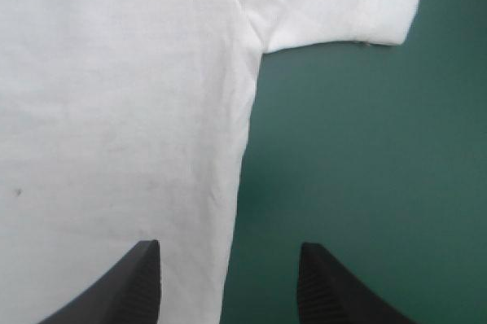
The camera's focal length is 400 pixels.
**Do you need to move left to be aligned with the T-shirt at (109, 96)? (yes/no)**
yes

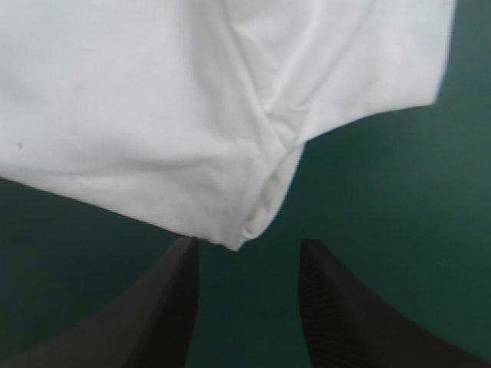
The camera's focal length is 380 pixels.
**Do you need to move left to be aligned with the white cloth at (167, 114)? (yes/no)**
yes

